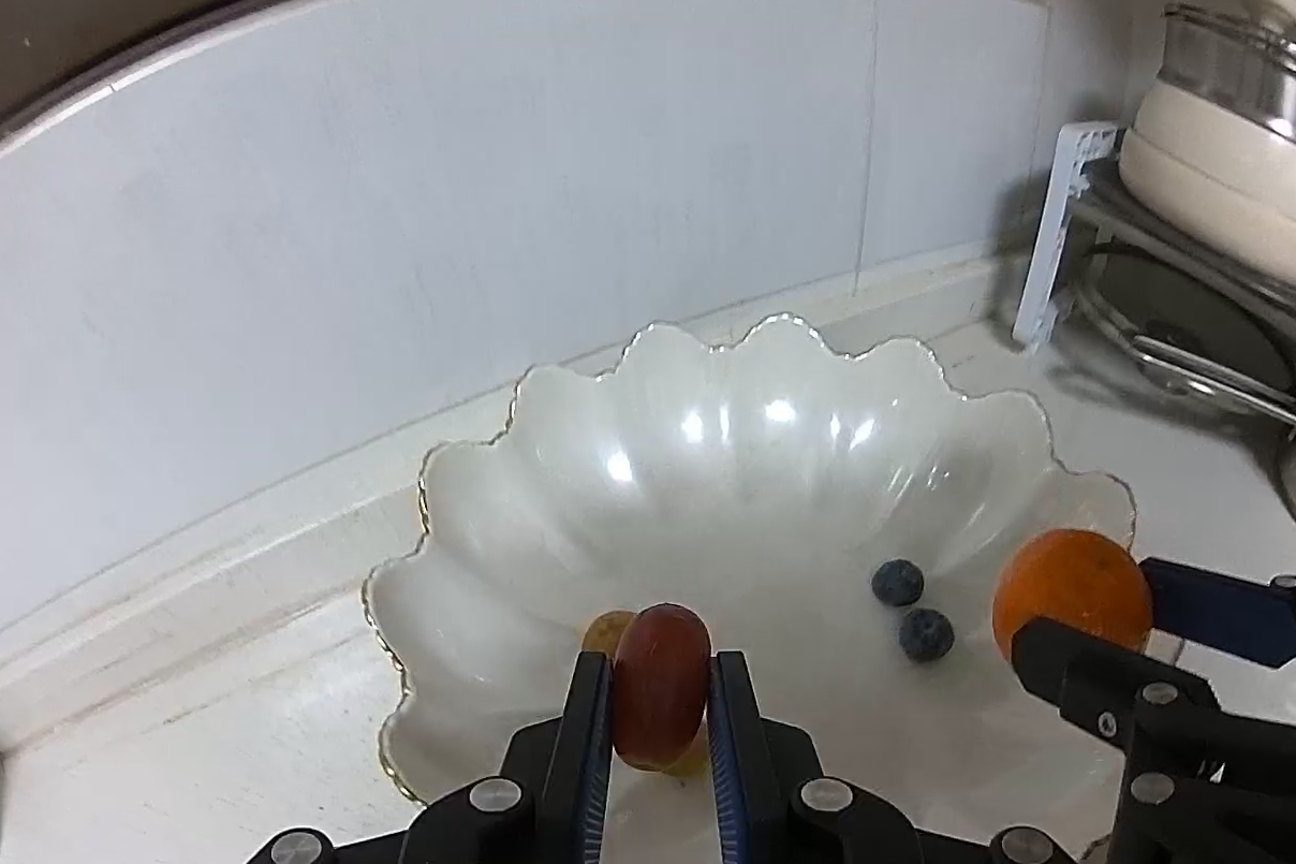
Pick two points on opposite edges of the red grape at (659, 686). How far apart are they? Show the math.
Real span ≈ 3.1 cm
Endpoints: (655, 769), (665, 603)
Apparent span = √((665 − 655)² + (769 − 603)²) = 166 px
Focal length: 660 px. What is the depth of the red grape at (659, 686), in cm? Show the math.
Depth = focal length × real span / apparent span = 660 × 3.1 / 166 = 12.3 cm
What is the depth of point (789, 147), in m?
0.290
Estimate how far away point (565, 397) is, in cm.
28.8
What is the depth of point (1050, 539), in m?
0.145
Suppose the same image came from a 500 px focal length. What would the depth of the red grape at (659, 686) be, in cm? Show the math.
Depth = focal length × real span / apparent span = 500 × 3.1 / 166 = 9.3 cm
